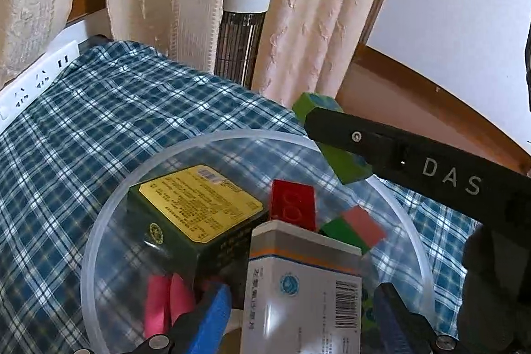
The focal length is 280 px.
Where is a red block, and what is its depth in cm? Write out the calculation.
Position in the image: (293, 203)
Endpoints: (270, 200), (315, 209)
Apparent size = sqrt((315 - 270)^2 + (209 - 200)^2) = 46 px
Physical size: about 3.1 cm
Depth = focal length * physical size / apparent size = 280 * 3.1 / 46 = 18.9 cm
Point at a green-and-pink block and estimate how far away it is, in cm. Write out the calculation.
Position in the image: (355, 229)
Endpoints: (338, 216), (371, 248)
Apparent size = sqrt((371 - 338)^2 + (248 - 216)^2) = 46 px
Physical size: about 3.1 cm
Depth = focal length * physical size / apparent size = 280 * 3.1 / 46 = 18.9 cm
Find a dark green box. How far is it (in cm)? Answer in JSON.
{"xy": [196, 213], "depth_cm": 14.9}
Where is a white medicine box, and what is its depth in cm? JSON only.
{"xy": [304, 341], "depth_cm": 12.2}
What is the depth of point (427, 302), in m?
0.168
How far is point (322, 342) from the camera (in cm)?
12.7
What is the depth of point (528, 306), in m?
0.089
